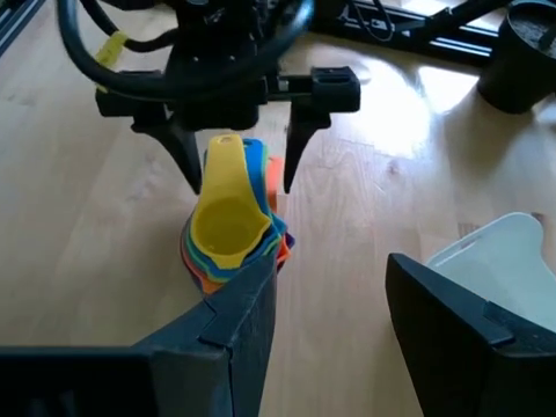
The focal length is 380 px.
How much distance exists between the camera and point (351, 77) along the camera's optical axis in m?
0.254

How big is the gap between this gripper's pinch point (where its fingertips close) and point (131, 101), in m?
0.213

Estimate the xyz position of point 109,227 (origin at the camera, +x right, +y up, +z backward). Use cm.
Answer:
(-15.3, -1.7, -34.9)

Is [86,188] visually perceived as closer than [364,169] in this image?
Yes

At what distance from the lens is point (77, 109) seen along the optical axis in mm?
415

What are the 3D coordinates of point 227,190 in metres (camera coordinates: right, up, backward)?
(-0.039, 0.014, -0.300)

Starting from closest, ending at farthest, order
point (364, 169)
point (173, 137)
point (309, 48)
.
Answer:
point (173, 137)
point (364, 169)
point (309, 48)

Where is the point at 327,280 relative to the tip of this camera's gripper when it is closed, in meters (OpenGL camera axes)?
(0.029, -0.046, -0.234)

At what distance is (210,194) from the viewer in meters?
0.300

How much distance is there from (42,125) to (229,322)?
419 millimetres

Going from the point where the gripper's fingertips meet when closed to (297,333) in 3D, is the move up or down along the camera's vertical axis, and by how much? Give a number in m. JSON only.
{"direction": "down", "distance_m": 0.085}

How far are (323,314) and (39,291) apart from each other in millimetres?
235

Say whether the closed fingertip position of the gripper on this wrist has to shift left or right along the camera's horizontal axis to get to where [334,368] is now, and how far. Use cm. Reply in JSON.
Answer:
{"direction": "right", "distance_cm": 3.0}

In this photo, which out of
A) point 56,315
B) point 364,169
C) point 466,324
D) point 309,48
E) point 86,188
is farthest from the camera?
point 309,48

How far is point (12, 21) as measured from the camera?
0.458m

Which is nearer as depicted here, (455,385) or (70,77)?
(455,385)

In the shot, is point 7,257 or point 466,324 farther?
point 7,257

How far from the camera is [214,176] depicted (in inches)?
12.08

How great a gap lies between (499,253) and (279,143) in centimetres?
25.2

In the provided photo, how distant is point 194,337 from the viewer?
6.3 centimetres

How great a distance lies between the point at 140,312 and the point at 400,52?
47.9 cm

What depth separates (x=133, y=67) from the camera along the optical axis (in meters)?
0.456

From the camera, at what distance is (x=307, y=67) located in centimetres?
49.4

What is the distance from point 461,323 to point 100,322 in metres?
0.306

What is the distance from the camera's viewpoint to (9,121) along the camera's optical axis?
39.7cm

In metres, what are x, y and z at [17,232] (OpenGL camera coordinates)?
(-0.226, -0.021, -0.337)

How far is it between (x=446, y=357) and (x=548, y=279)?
1.036ft
